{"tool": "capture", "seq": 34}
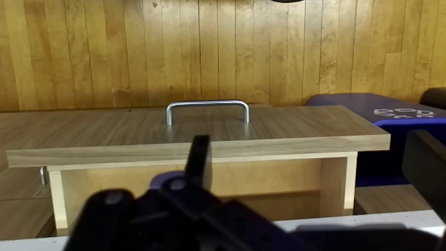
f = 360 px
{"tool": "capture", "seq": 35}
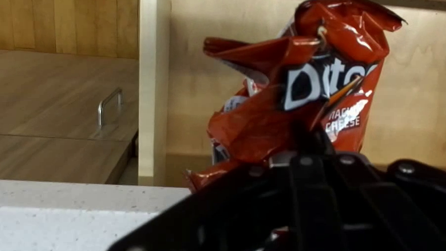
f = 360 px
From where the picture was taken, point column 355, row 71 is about 15.1 cm away.
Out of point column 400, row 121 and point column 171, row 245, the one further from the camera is point column 400, row 121.
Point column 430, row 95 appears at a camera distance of 39.2 cm.
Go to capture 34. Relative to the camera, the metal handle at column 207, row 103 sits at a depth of 48.6 cm.
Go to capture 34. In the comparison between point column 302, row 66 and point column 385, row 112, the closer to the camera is point column 385, row 112.
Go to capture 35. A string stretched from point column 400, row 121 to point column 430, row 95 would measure 4.2 cm.
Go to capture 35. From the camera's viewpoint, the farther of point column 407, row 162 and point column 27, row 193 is point column 27, row 193.
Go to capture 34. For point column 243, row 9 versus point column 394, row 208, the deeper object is point column 243, row 9.
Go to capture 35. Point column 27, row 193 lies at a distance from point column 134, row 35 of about 81.2 cm.
